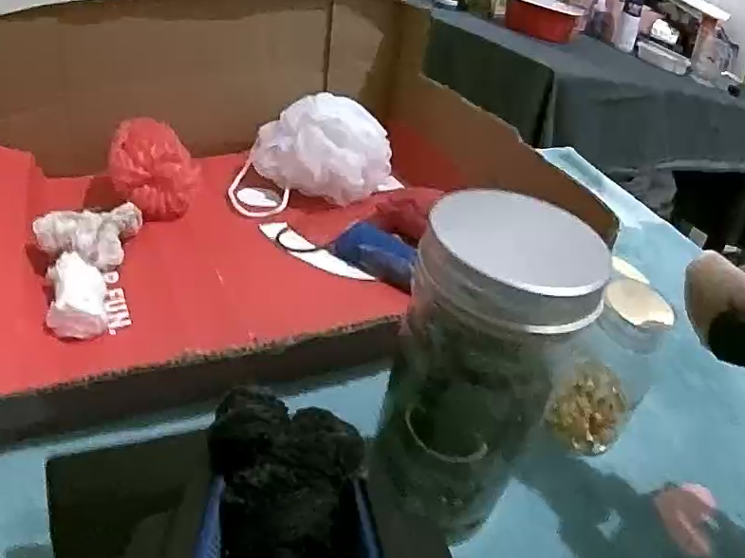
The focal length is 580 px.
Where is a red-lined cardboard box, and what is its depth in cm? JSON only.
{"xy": [191, 318], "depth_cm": 30.2}
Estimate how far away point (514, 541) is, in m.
0.215
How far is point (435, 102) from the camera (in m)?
0.433
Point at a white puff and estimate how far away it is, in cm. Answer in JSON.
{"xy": [328, 147], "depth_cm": 38.1}
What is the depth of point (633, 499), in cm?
23.1
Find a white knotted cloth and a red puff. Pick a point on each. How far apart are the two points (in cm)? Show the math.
White knotted cloth: at (82, 270), depth ≈ 29.4 cm
Red puff: at (155, 168), depth ≈ 35.5 cm
Difference in the image plane ≈ 7.5 cm
Depth difference = 35.5 - 29.4 = 6.1 cm
Total distance = √(difference in the image plane² + depth difference²) = √(7.5² + 6.1²) = 9.7 cm
